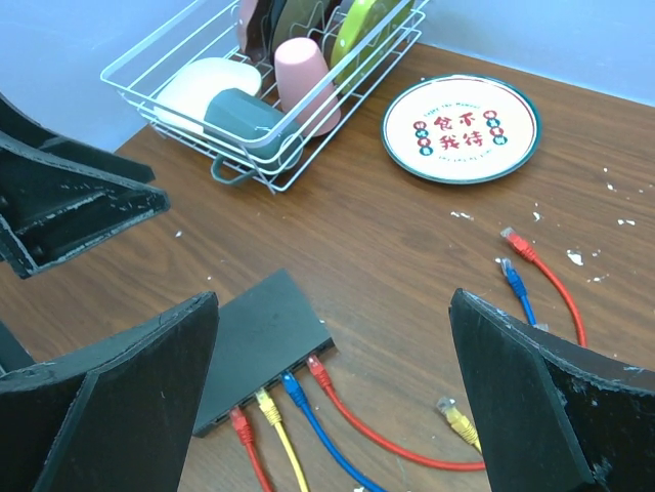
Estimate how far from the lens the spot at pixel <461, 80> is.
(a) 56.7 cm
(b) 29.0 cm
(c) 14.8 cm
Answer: a
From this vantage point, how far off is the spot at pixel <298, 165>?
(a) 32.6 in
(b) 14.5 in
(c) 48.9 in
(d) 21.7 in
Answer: d
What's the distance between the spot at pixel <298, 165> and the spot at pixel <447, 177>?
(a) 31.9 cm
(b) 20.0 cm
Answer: b
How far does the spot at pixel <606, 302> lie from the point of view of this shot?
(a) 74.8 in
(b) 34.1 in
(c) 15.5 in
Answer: c
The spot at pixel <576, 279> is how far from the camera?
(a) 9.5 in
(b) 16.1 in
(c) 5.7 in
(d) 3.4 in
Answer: b
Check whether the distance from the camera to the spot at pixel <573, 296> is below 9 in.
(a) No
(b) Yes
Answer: a
